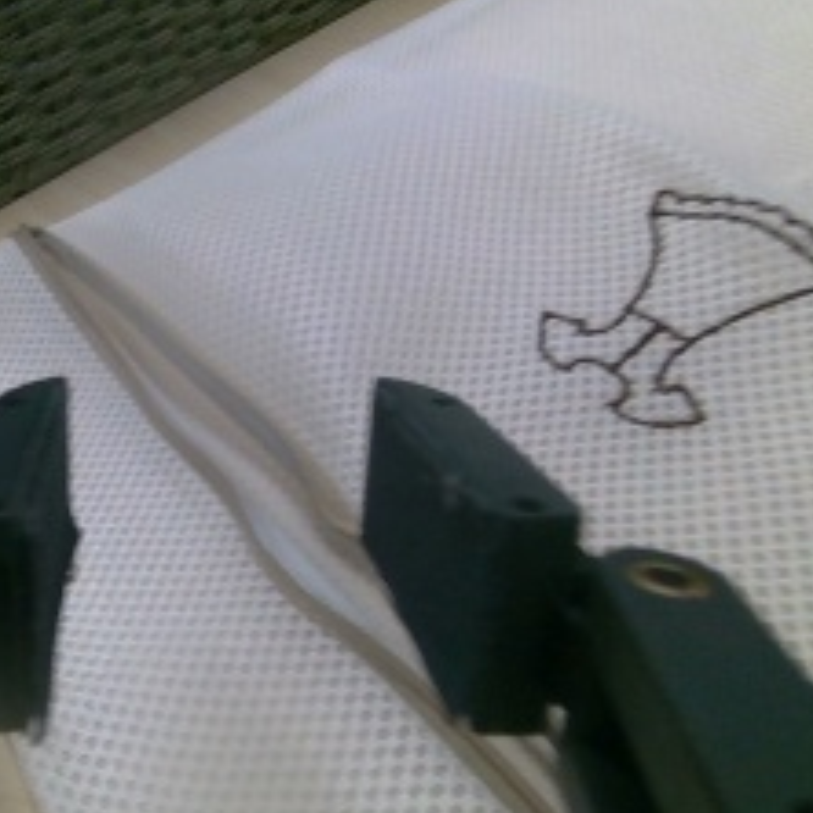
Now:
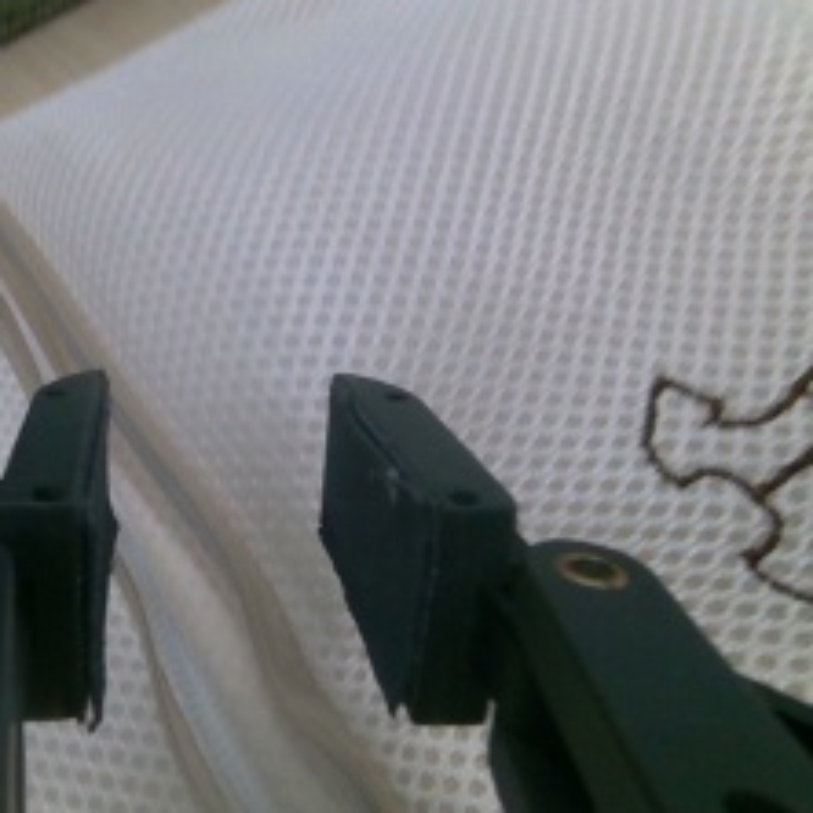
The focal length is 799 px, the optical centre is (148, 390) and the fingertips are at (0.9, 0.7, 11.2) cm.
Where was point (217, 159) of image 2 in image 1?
[237, 222]
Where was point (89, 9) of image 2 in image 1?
[122, 146]
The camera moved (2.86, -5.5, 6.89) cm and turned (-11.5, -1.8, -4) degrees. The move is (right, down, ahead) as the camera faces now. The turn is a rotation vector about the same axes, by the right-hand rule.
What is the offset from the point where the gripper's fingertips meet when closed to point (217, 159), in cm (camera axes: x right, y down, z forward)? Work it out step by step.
Match in image 1: (237, 222)
Lens distortion: small
With the camera's turn undone = (237, 222) rotated by (11.5, 1.8, 4) degrees = (287, 52)
Shift in y = 52 - 159 = -107 px
Pixels from centre = 52 - 390 = -338 px
Depth = (focal length * move down - pixels from centre * move ahead) / shift = (799 * (-5.5) - (-338) * 6.89) / (-107) = (-4394.5 - (-2328.82)) / (-107) = -2065.68 / (-107) = 19.3 cm
Right of the camera = (x - centre x) * depth / focal length = (217 - 148) * 19.3 / 799 = 1.7 cm
Down from the camera = (y - centre y) * depth / focal length = (159 - 390) * 19.3 / 799 = -5.6 cm
From the fingertips = (right, down, depth) - fingertips = (1.7, -5.6, 19.3) - (0.9, 0.7, 11.2) = (0.8, -6.3, 8.1) cm
If I closed now, would that point be between the fingertips? no
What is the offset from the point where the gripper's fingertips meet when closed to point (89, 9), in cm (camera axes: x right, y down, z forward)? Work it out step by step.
Match in image 1: (122, 146)
Lens distortion: small
With the camera's turn undone = (122, 146) rotated by (11.5, 1.8, 4) degrees = (171, -44)
Shift in x = 171 - 89 = 82 px
Pixels from centre = 171 - 148 = 23 px
Depth = (focal length * move right - pixels from centre * move ahead) / shift = (799 * 2.86 - 23 * 6.89) / 82 = (2285.14 - 158.47) / 82 = 2126.67 / 82 = 25.9 cm
Right of the camera = (x - centre x) * depth / focal length = (89 - 148) * 25.9 / 799 = -1.9 cm
Down from the camera = (y - centre y) * depth / focal length = (9 - 390) * 25.9 / 799 = -12.4 cm
From the fingertips = (right, down, depth) - fingertips = (-1.9, -12.4, 25.9) - (0.9, 0.7, 11.2) = (-2.8, -13.1, 14.7) cm
If I closed now, would that point be between the fingertips? no
